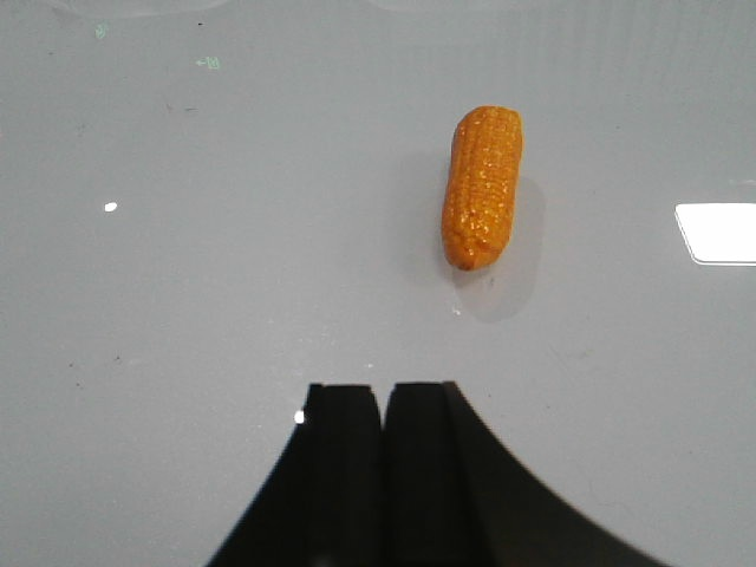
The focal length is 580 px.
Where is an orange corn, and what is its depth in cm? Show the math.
Pixel: (487, 148)
Endpoints: (448, 184), (514, 192)
Size in pixels = √((514 - 448)² + (192 - 184)²) = 66 px
Real size ≈ 3.6 cm
Distance from the camera = focal length · real size / size in pixels = 580 · 3.6 / 66 = 31.6 cm
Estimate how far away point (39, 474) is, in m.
0.26
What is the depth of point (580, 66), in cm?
49.2
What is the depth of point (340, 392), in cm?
10.5
